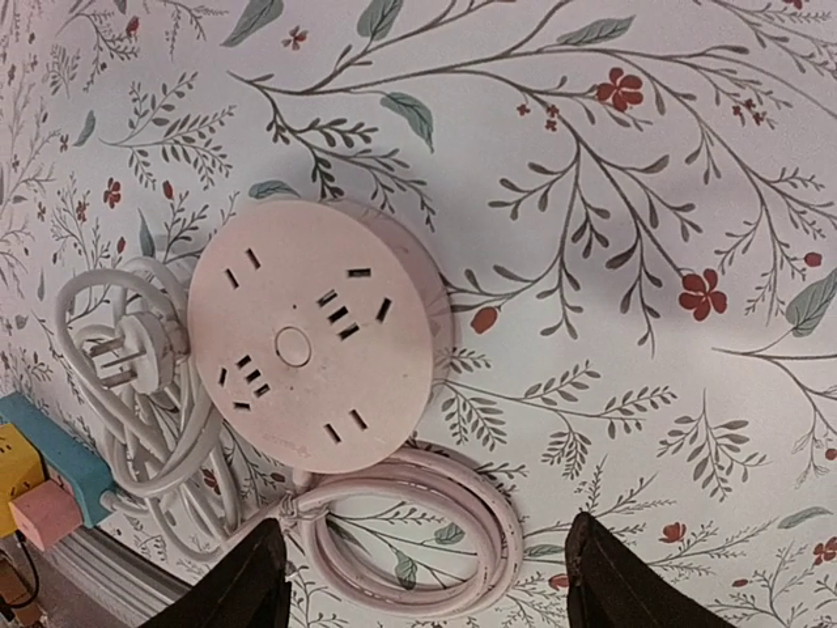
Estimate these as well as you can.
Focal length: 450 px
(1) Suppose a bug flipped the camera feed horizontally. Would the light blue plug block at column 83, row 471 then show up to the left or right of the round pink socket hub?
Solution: Right.
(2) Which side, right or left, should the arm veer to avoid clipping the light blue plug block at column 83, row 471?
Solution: Right.
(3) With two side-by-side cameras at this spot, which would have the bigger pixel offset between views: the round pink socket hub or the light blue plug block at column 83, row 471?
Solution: The round pink socket hub.
